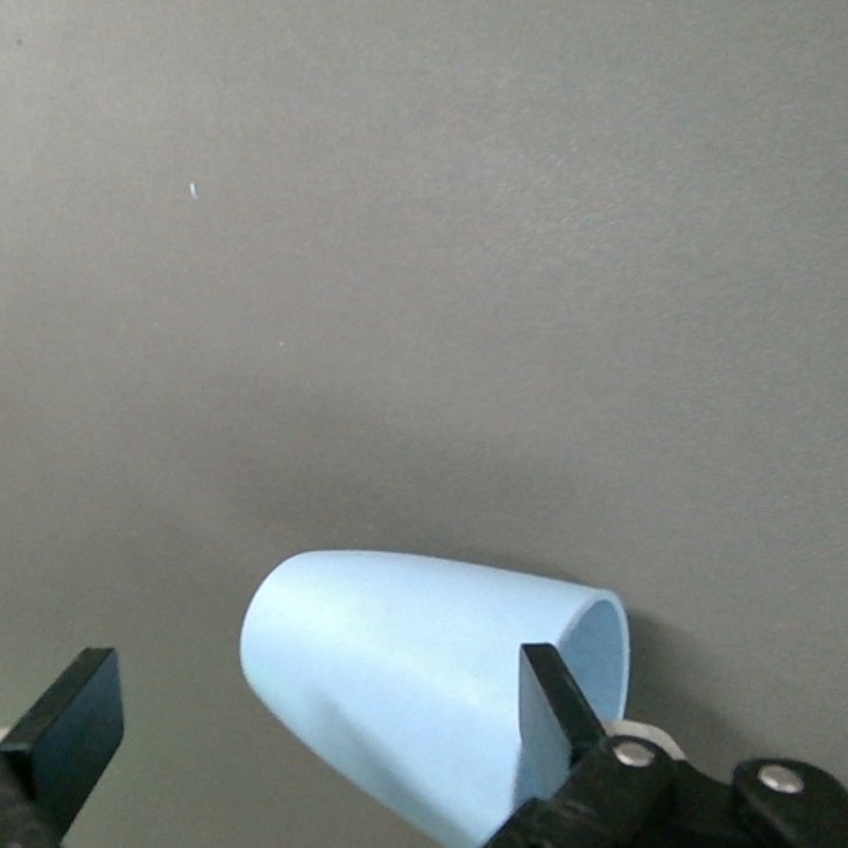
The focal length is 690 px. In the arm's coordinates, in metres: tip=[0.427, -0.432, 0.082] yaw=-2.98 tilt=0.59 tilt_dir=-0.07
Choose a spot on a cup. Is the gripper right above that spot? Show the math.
Cup: at (414, 679)
Spot straight below the gripper: (366, 669)
Gap right in the picture ≈ 0.014 m
Gap up in the picture ≈ 0.000 m
Picture right, in the arm's axes = (cos(yaw), sin(yaw)) = (cos(-2.98), sin(-2.98)) = (-0.987, -0.161)
Picture up, in the arm's axes = (-sin(yaw), cos(yaw)) = (0.161, -0.987)
Move = gap right × picture right + gap up × picture up = 0.014 × (-0.987, -0.161) + 0.000 × (0.161, -0.987) = (-0.014, -0.002) m
New position = tip + move = (0.427, -0.432) + (-0.014, -0.002) = (0.413, -0.434) m
Distance to move = √((-0.014)² + (-0.002)²) = 0.014 m
Lined up (within 0.02 m)? 0.014 < 0.02, so yes
